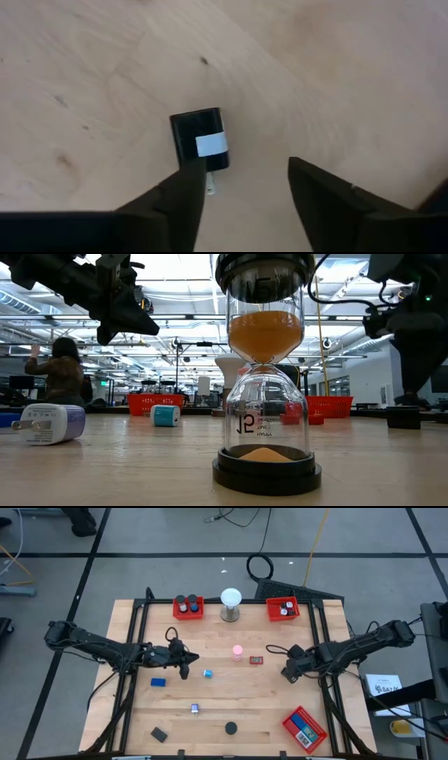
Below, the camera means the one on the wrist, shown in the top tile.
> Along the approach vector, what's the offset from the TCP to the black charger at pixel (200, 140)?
1.2 in
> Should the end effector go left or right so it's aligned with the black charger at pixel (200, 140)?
left
